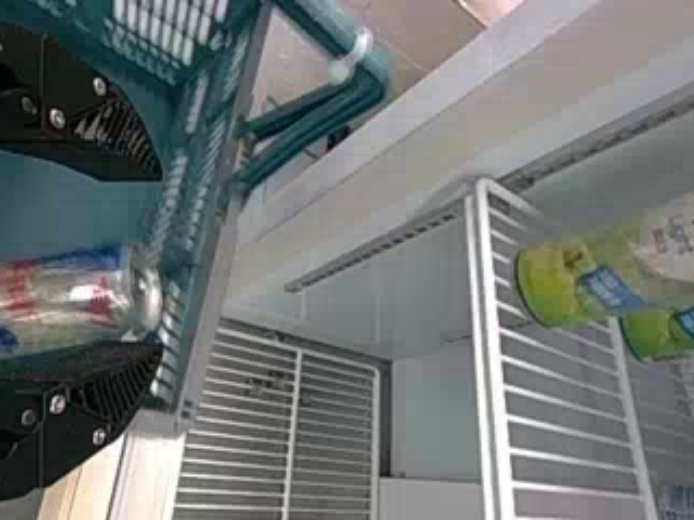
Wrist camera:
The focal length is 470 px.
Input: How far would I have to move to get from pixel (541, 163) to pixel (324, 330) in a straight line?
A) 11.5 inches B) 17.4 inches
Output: B
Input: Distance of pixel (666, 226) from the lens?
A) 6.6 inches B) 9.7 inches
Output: B
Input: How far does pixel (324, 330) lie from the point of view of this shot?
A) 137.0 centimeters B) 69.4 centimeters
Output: B
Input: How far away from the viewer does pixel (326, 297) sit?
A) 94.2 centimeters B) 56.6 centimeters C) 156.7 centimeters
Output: B
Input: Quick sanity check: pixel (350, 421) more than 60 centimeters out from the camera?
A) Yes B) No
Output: A
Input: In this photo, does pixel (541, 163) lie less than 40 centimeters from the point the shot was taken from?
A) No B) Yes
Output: B
